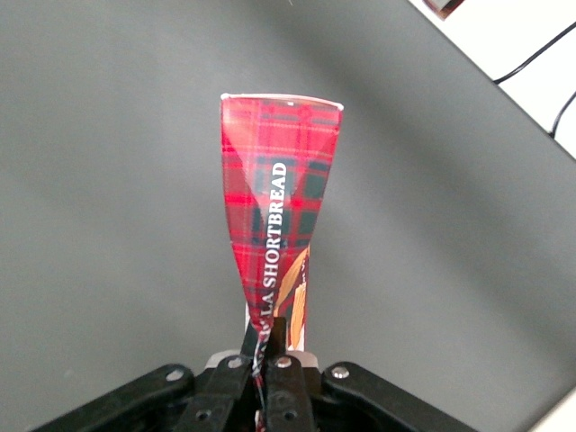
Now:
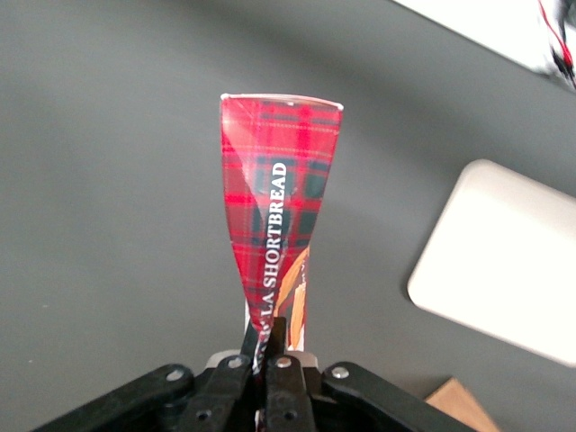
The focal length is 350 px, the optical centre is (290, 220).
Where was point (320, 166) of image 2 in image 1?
moved
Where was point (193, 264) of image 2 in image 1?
hidden
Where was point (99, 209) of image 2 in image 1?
[174, 289]
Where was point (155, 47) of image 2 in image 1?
hidden
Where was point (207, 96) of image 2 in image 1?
[344, 209]
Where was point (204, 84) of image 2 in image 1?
[346, 194]
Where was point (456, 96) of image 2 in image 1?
out of view
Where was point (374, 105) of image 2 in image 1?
[523, 276]
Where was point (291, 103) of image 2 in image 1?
moved
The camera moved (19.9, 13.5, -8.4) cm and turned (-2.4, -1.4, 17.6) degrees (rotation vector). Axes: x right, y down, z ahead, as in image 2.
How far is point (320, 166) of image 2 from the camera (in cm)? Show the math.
Match in image 1: it moved, so can't triangulate
Estimated depth ≈ 11.3 cm
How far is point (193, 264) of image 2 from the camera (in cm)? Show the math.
Match in image 1: hidden, so can't triangulate
Estimated depth ≈ 59.3 cm
